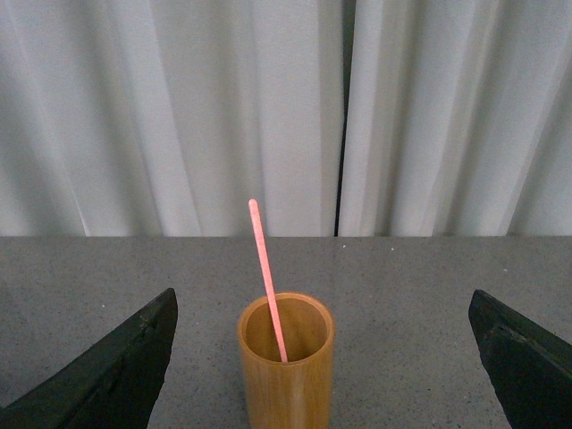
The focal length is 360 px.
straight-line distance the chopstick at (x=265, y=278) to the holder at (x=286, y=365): 3.2 inches.
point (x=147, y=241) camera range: 24.8 inches.
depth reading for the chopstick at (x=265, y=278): 12.4 inches.
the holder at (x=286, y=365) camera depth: 10.1 inches.
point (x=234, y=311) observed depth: 19.1 inches.
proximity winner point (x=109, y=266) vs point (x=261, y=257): Point (x=261, y=257).
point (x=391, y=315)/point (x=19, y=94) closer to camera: Point (x=391, y=315).
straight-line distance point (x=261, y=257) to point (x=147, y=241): 15.3 inches.
